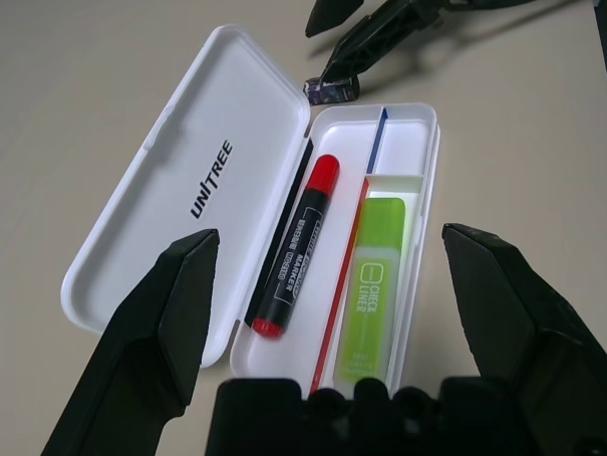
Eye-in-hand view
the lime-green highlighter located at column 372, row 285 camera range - 20.8 cm
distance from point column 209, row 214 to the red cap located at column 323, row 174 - 8.0 cm
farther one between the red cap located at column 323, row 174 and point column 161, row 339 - The red cap located at column 323, row 174
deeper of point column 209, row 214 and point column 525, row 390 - Point column 209, row 214
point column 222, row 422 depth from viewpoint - 6.1 cm
